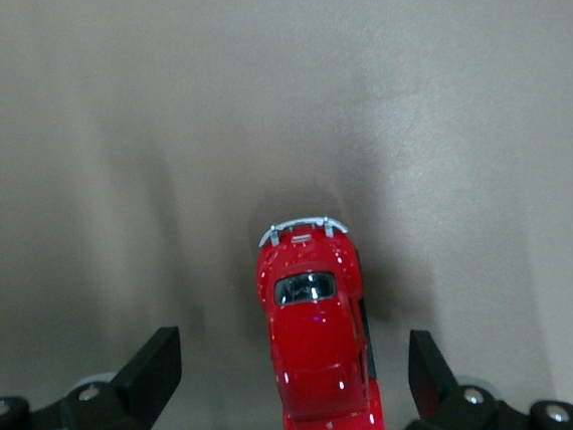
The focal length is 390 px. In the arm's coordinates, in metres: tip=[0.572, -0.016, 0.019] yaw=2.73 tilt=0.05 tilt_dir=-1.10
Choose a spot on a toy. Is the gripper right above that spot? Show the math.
Toy: at (317, 342)
Going straight down, the gripper lands at: (298, 340)
Offset right in the image ~ 0.009 m
Offset up in the image ~ 0.010 m
Image right, in the arm's axes = (cos(yaw), sin(yaw)) = (cos(2.73), sin(2.73)) = (-0.916, 0.400)
Image up, in the arm's axes = (-sin(yaw), cos(yaw)) = (-0.400, -0.916)
Move = offset right * image right + offset up * image up = 0.009 * (-0.916, 0.400) + 0.010 * (-0.400, -0.916) = (-0.012, -0.006) m
New position = tip + move = (0.572, -0.016) + (-0.012, -0.006) = (0.560, -0.022) m
Length of the move = sqrt((-0.012)**2 + (-0.006)**2) = 0.013 m
Lined up (within 0.02 m)? 0.013 < 0.02, so yes
